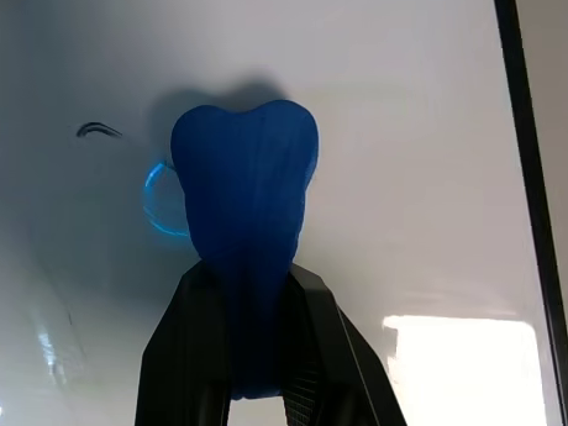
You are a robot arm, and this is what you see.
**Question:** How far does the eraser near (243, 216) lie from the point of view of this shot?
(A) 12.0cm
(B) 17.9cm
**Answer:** (A) 12.0cm

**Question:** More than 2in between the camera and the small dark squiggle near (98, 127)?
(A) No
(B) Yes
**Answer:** (B) Yes

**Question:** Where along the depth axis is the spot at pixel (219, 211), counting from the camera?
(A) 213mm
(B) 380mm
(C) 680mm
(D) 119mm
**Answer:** (D) 119mm

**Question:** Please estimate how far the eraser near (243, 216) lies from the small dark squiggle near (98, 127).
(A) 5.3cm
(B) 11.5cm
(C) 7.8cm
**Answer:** (A) 5.3cm

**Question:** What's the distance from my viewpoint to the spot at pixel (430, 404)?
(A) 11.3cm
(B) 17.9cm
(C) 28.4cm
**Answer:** (B) 17.9cm

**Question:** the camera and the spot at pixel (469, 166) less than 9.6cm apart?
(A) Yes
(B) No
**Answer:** (B) No

